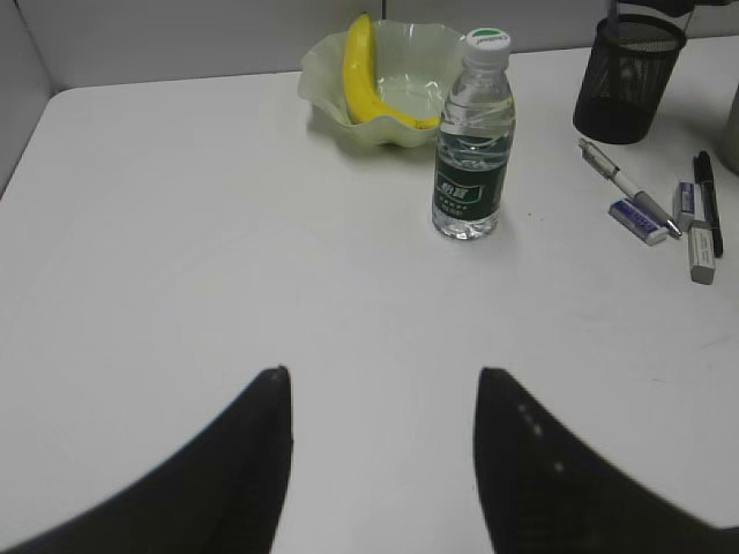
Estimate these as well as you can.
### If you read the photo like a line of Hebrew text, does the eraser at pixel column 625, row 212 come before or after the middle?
before

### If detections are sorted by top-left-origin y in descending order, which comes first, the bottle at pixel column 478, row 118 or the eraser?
the eraser

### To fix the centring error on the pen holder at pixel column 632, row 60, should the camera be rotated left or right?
right

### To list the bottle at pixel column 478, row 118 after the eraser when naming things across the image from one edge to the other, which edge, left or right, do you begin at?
right

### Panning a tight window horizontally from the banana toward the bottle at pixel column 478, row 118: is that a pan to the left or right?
right

